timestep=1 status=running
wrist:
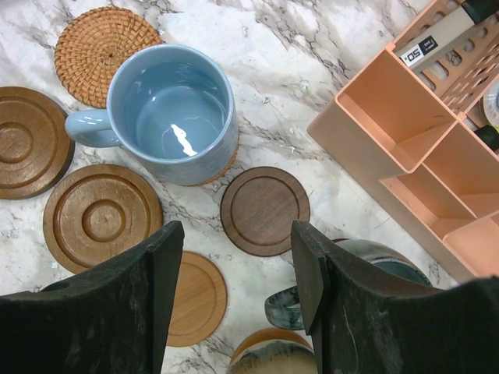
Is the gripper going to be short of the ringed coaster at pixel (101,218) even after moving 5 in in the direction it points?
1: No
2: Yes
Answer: 1
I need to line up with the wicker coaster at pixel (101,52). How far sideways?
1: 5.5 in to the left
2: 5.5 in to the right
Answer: 1
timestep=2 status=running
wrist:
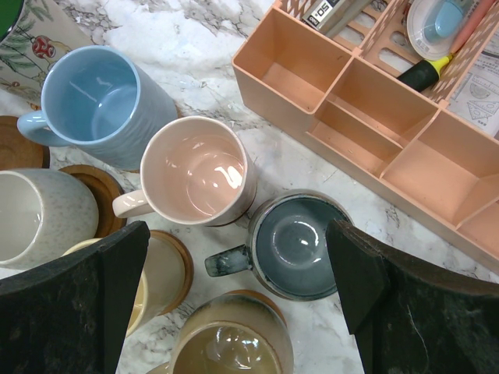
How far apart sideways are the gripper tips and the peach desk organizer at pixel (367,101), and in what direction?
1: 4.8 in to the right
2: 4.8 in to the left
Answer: 1
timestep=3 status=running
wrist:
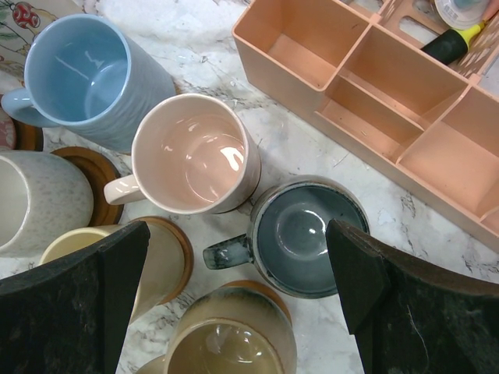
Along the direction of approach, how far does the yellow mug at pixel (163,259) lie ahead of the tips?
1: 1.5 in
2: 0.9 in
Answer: 1
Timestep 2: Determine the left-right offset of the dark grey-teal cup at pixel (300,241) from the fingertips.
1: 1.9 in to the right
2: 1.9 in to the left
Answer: 1
